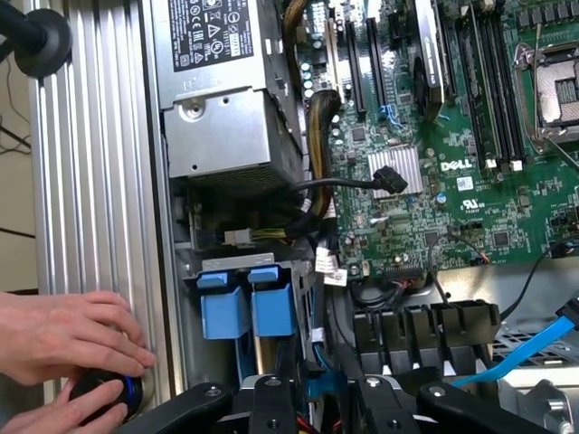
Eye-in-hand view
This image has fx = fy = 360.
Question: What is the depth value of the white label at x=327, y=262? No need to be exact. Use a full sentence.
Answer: The range from the camera to the white label at x=327, y=262 is 28 cm.

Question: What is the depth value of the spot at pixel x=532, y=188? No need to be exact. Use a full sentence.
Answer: The range from the camera to the spot at pixel x=532, y=188 is 31 cm.

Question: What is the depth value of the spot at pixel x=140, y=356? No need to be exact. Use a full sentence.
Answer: The range from the camera to the spot at pixel x=140, y=356 is 36 cm.

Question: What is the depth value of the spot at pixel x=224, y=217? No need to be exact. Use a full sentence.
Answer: The range from the camera to the spot at pixel x=224, y=217 is 26 cm.

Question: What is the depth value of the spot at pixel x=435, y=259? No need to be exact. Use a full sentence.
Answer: The range from the camera to the spot at pixel x=435, y=259 is 32 cm.

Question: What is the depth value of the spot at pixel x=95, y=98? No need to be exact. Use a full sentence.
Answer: The range from the camera to the spot at pixel x=95, y=98 is 42 cm.

